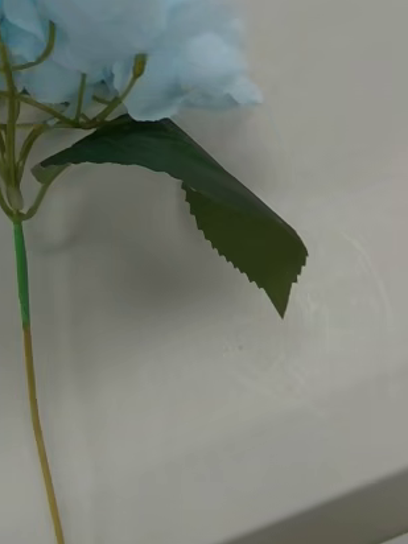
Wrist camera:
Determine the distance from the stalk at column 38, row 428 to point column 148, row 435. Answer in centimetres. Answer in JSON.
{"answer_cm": 4.7}
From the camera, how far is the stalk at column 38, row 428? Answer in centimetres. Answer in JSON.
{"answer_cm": 22.6}
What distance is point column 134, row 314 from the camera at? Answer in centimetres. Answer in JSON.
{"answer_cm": 21.9}
